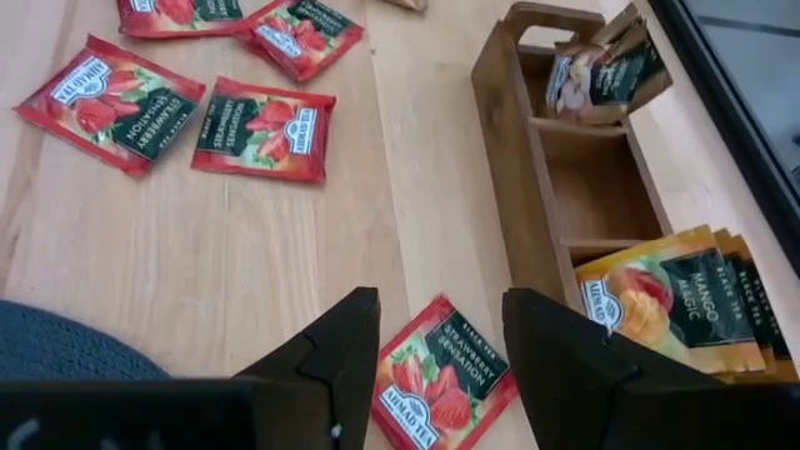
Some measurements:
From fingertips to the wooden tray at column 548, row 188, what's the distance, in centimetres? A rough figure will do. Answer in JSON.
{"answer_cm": 13}
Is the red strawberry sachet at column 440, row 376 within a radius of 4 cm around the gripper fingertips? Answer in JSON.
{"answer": false}
